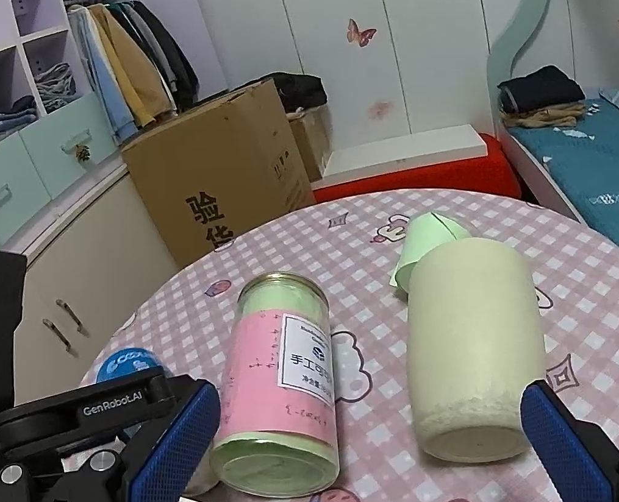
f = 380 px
[INFO] more distant of the spot at (335, 69) / the spot at (506, 487): the spot at (335, 69)
[INFO] direct distance the spot at (183, 87)–the spot at (108, 418): 5 ft
[INFO] Euclidean the spot at (576, 347)–the spot at (211, 95): 6 ft
[INFO] the spot at (183, 87) z-depth: 5 ft
